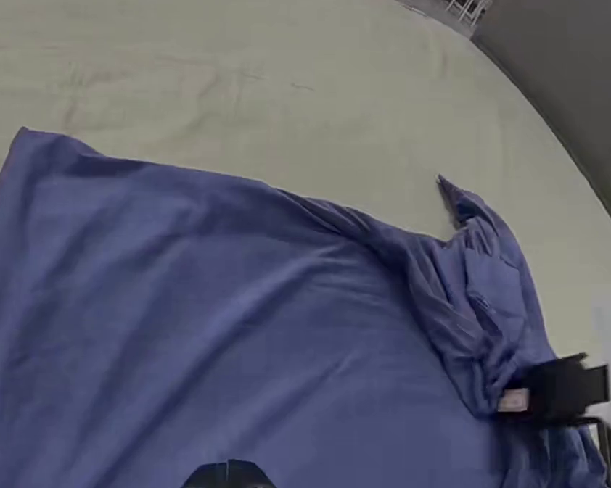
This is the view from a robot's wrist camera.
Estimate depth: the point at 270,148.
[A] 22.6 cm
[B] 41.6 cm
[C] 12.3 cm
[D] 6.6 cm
[B]
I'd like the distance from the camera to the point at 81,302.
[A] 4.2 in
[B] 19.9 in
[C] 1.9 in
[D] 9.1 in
[D]
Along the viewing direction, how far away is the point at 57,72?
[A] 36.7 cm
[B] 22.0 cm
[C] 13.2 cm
[A]
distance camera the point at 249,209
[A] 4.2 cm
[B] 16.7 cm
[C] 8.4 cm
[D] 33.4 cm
[D]
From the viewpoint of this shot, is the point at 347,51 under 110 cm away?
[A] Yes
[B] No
[A]
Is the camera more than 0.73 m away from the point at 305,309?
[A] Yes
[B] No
[B]
